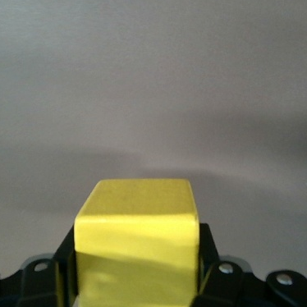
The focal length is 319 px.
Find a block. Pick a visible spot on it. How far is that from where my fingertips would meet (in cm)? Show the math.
Where the fingertips would meet: pixel (143, 240), depth ≈ 16.4 cm
Block: pixel (137, 243), depth ≈ 12.8 cm
Forward = object depth − fingertip depth = 12.8 − 16.4 = -3.6 cm
Right of the fingertips ≈ 0.0 cm
Down from the fingertips ≈ -1.2 cm
Total distance = √(forward² + right² + down²) = √((-3.6)² + 0.0² + (-1.2)²) = 3.8 cm
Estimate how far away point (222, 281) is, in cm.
10.7
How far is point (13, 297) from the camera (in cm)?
10.2
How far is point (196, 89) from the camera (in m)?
0.221
